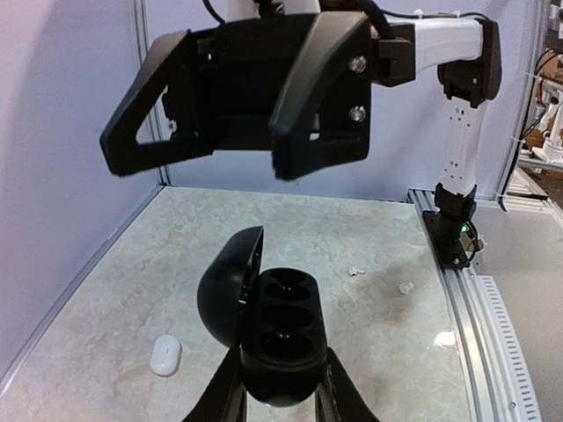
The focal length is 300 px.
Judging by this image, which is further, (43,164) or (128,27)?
(128,27)

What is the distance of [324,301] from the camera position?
1.589 ft

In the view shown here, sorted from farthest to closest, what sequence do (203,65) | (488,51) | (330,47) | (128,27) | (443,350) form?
(128,27)
(443,350)
(488,51)
(203,65)
(330,47)

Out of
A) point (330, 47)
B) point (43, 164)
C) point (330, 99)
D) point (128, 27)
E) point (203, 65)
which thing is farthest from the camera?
point (128, 27)

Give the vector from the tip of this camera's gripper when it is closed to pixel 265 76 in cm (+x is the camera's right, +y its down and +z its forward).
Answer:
(-0.7, -11.6, 4.4)

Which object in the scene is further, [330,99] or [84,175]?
[84,175]

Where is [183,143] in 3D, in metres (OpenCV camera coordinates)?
(-0.044, -0.029, 0.131)

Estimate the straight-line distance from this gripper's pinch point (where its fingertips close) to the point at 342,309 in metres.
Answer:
0.41

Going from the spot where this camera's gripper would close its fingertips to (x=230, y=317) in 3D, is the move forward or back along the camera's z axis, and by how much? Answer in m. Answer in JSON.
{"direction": "back", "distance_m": 0.023}

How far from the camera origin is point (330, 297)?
1.609 ft

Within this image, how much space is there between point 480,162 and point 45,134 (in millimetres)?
1035

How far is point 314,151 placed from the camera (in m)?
0.09

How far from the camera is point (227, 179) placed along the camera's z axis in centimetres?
86.2

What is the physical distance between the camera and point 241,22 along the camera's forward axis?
0.392 ft

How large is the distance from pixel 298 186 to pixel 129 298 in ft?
1.75

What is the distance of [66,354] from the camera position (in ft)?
1.21

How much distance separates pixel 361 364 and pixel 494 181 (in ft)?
2.23

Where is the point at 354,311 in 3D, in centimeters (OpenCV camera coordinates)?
(12.5, 17.2, 46.3)

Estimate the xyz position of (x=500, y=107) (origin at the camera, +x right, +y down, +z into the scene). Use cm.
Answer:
(57.7, -25.9, 60.6)

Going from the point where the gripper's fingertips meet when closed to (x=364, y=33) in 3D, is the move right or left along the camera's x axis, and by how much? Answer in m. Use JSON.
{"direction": "right", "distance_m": 0.033}

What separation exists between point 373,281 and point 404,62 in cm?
40.2

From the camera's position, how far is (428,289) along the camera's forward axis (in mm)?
490

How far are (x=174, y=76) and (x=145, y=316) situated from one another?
0.45 m

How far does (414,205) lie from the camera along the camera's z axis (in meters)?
0.73

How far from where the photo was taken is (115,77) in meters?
0.61

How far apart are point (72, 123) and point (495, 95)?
0.77 metres

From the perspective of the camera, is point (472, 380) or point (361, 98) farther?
point (472, 380)
